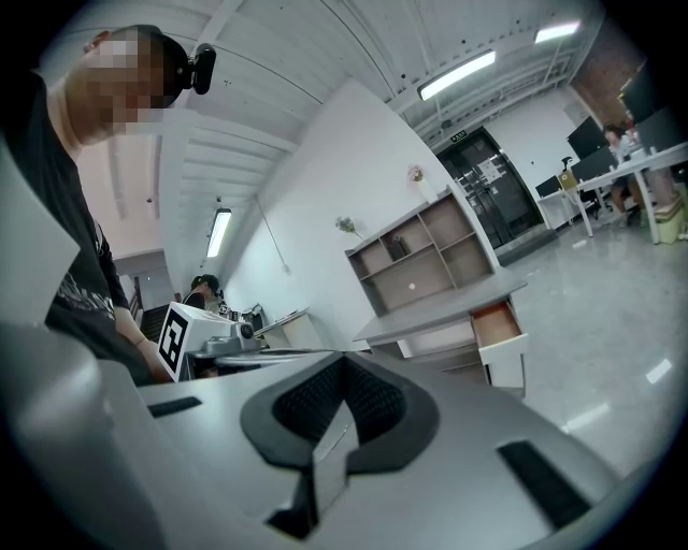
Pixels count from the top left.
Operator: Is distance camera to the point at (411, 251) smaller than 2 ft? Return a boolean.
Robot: false
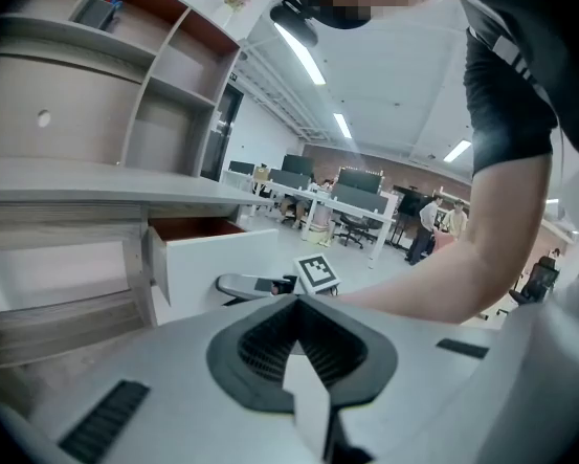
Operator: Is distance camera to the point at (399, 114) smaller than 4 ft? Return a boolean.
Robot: false
